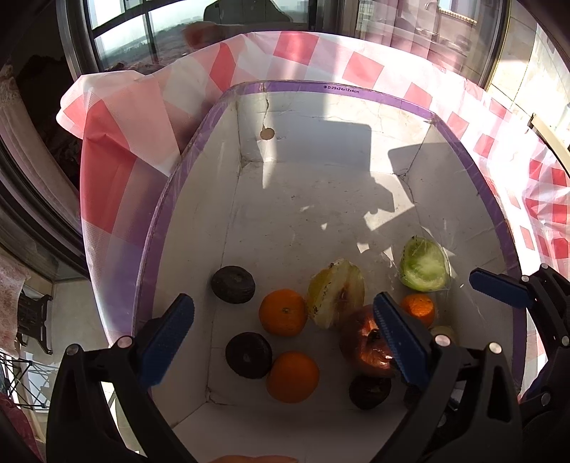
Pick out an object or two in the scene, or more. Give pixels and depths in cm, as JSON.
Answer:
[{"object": "red apple", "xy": [363, 346], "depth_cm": 13.4}, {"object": "red-and-white checked tablecloth", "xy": [117, 170], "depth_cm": 9.1}, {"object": "box floor", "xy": [313, 199], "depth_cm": 25.9}]

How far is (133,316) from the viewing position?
82mm

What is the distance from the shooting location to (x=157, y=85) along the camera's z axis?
0.101 m

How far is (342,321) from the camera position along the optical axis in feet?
0.552

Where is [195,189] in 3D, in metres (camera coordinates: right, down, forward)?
(-0.066, -0.034, 0.153)

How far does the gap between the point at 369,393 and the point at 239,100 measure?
0.993 feet

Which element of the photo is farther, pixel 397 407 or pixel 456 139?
pixel 456 139

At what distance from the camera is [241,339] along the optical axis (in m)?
0.163

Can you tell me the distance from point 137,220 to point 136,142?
0.046 metres

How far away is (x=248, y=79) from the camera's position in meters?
0.238

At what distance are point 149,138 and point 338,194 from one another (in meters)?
0.218

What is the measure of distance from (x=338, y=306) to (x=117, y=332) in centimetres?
16.3

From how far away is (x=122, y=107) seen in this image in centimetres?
8.0

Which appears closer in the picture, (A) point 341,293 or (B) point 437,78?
(A) point 341,293

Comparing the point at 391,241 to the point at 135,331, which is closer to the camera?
the point at 135,331

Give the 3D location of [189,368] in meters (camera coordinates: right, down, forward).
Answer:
(-0.070, 0.099, 0.130)

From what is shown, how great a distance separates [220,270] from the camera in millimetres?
193

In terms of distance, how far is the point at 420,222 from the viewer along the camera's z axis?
0.245 m
